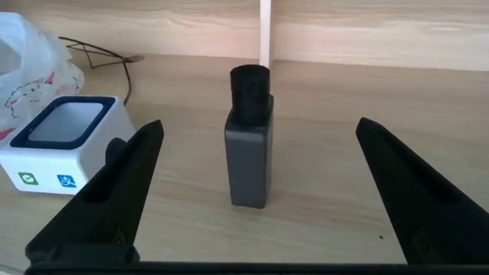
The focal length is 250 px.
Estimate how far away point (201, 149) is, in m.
0.34
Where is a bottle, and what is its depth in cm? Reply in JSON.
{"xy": [248, 156], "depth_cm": 21.2}
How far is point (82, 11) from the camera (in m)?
0.60
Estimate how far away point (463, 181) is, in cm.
27.9
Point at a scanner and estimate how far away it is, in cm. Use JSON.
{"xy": [58, 140], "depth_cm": 26.5}
